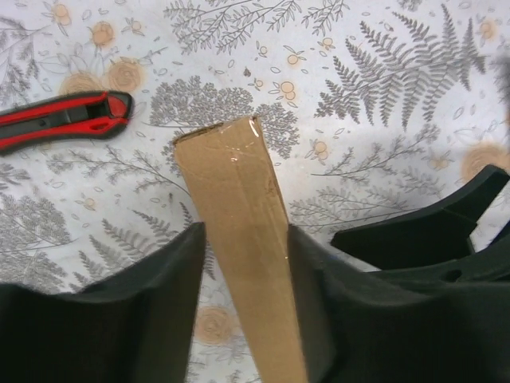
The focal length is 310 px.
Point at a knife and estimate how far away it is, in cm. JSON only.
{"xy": [88, 115], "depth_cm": 25.3}
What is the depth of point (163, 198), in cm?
28.0
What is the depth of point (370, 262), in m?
0.243
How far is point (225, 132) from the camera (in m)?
0.181
